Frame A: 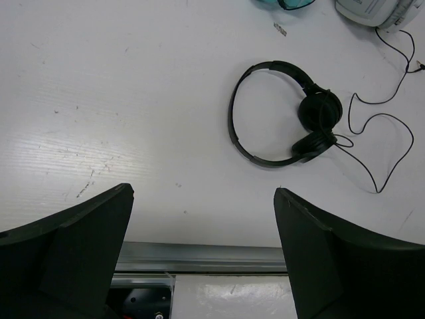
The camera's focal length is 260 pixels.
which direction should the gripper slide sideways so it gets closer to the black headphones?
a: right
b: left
a: right
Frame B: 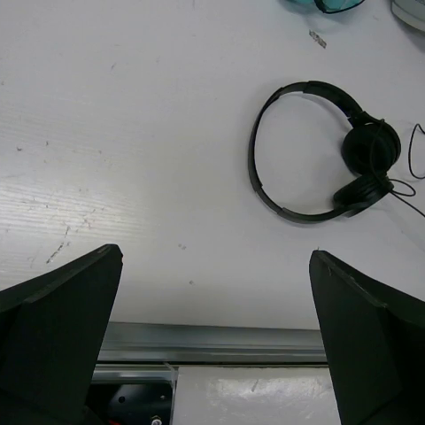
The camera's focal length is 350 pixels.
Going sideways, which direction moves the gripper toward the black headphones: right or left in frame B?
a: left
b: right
b: right
